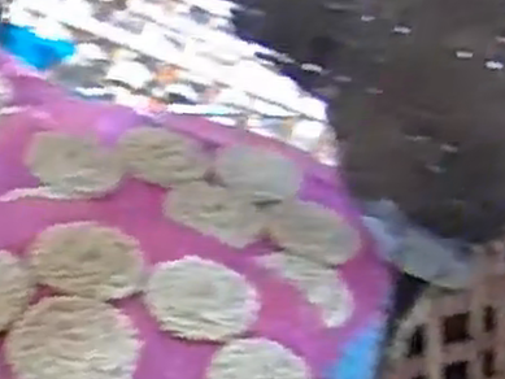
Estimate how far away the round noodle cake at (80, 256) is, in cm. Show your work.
Edges: (28, 249), (146, 270)
Physical span ≈ 8.3 cm
Apparent span = √((146 - 28)² + (270 - 249)²) = 120 px
Focal length ≈ 930 px
Distance from the camera = focal length × physical span / apparent span = 930 × 8.3 / 120 = 64.3 cm
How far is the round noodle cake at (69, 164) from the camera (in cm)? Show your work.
Edges: (25, 157), (125, 171)
Physical span ≈ 8.3 cm
Apparent span = √((125 - 25)² + (171 - 157)²) = 101 px
Distance from the camera = focal length × physical span / apparent span = 930 × 8.3 / 101 = 76.4 cm
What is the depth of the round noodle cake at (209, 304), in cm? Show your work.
Edges: (142, 299), (259, 299)
Physical span ≈ 8.2 cm
Apparent span = 259 - 142 = 117 px
Distance from the camera = focal length × physical span / apparent span = 930 × 8.2 / 117 = 65.2 cm
